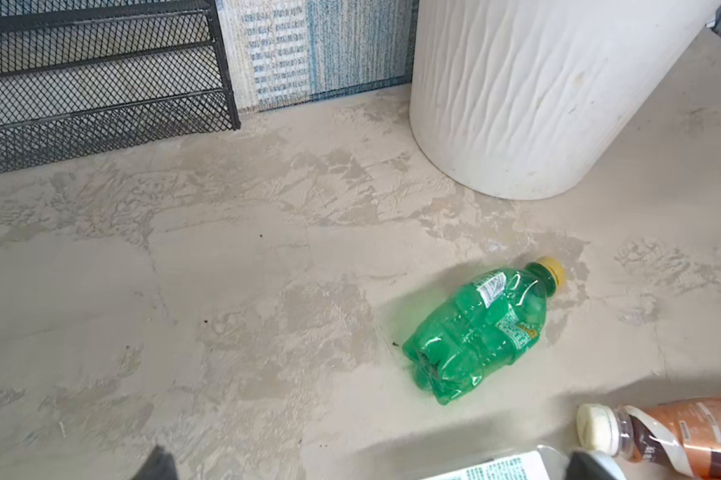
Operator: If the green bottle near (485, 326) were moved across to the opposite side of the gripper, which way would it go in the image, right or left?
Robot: left
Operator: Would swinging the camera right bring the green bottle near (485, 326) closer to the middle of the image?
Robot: yes
